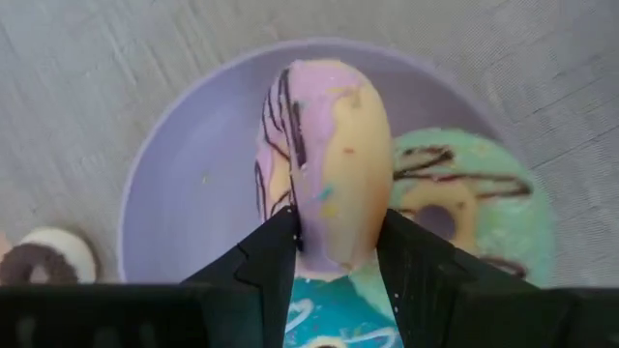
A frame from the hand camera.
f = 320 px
Vertical direction from the gripper axis to the speckled mini donut located at (52, 250) in wrist view: Down.
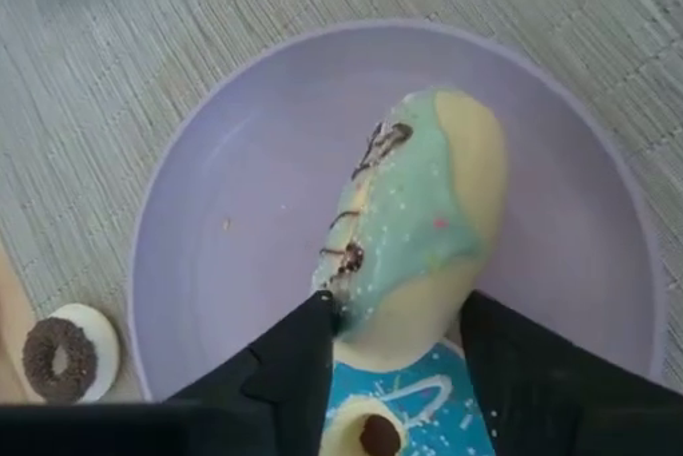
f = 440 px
Vertical direction from the gripper axis to the lilac plate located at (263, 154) in wrist view: Up.
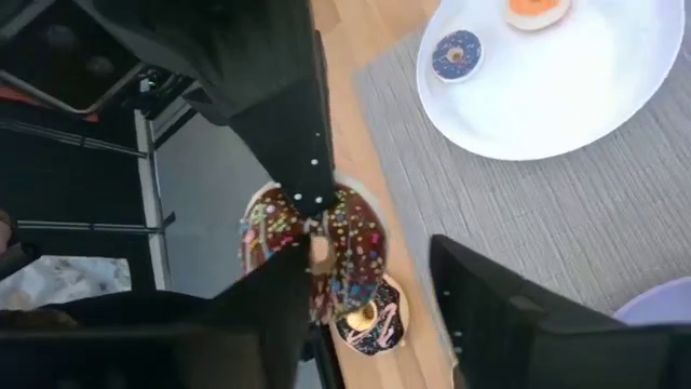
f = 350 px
Vertical direction from the gripper axis to the purple mini donut located at (457, 55) in wrist view: Up.
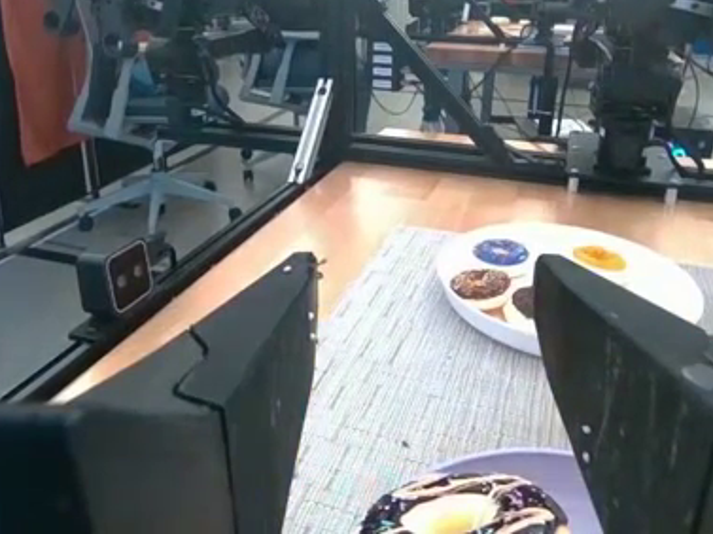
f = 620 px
Vertical direction from the gripper axis to the mini donut located at (477, 504) in wrist view: Down.
